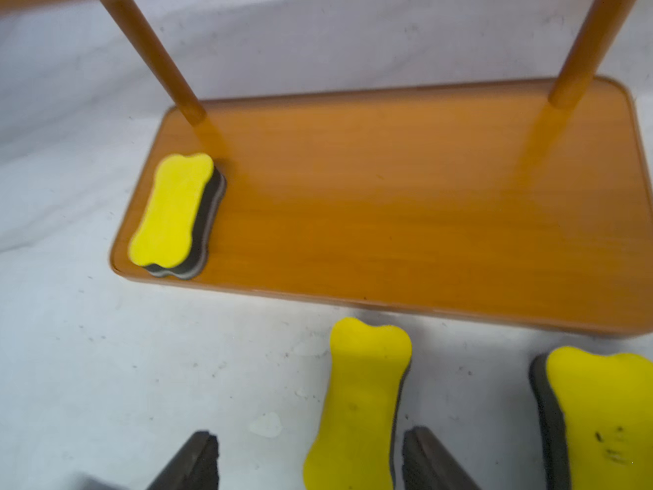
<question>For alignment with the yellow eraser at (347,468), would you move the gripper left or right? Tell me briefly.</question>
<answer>Right, judging by the image.</answer>
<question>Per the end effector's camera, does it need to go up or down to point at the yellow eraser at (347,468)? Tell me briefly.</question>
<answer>Down from the camera's view.</answer>
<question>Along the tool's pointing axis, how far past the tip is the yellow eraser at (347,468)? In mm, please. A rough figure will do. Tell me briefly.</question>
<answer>Roughly 23 millimeters ahead of the tips.</answer>
